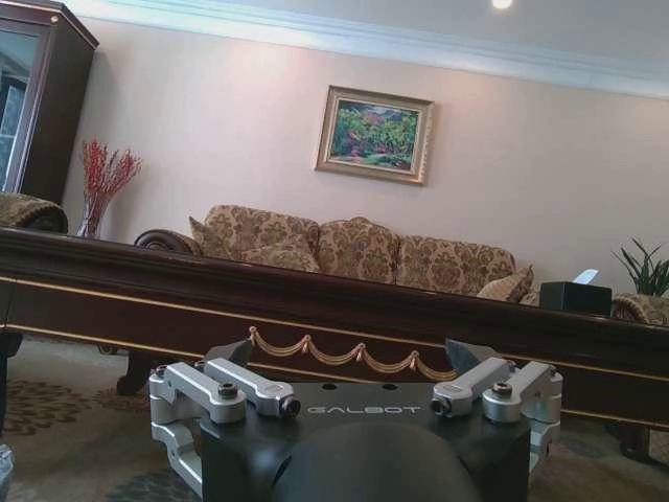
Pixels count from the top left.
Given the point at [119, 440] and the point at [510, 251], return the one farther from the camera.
the point at [510, 251]
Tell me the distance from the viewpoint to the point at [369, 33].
3.12 m
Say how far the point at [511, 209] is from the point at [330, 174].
1.35 m
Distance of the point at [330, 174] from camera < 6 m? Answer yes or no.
yes
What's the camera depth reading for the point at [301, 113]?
3.06 m
